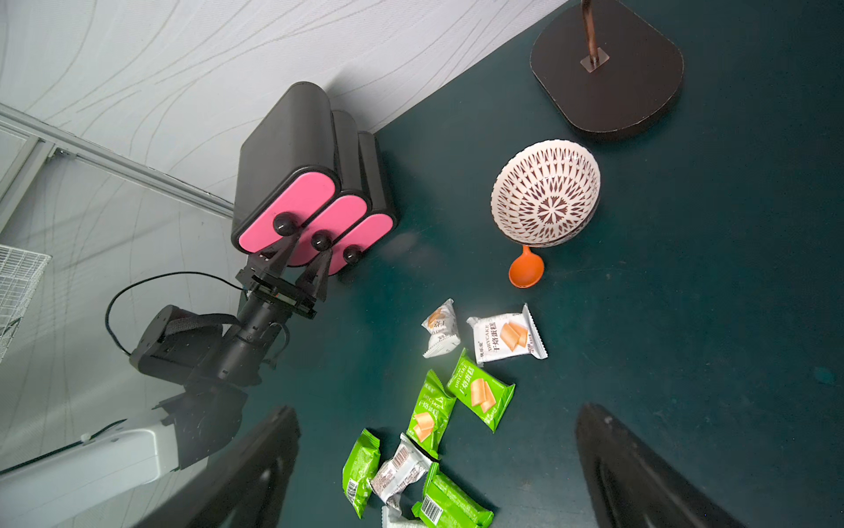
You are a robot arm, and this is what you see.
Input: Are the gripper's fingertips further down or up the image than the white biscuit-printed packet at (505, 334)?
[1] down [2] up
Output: 1
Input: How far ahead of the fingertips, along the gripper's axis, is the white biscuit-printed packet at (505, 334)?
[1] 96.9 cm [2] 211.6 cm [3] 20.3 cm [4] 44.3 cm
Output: 3
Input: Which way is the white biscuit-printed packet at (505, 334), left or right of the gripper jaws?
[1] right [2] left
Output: 1
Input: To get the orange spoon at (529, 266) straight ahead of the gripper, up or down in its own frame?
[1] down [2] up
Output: 1
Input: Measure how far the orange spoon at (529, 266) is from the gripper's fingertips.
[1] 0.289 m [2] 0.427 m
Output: 1
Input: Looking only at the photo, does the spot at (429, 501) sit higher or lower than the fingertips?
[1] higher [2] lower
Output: 2
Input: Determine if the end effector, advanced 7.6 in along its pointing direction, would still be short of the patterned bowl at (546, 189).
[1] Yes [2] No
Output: 1
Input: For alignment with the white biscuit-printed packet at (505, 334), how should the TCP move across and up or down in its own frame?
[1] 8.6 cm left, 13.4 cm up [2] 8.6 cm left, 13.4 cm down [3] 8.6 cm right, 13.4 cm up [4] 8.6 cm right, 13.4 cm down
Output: 4
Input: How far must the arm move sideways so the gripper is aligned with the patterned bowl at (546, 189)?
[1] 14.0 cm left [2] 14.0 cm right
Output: 2
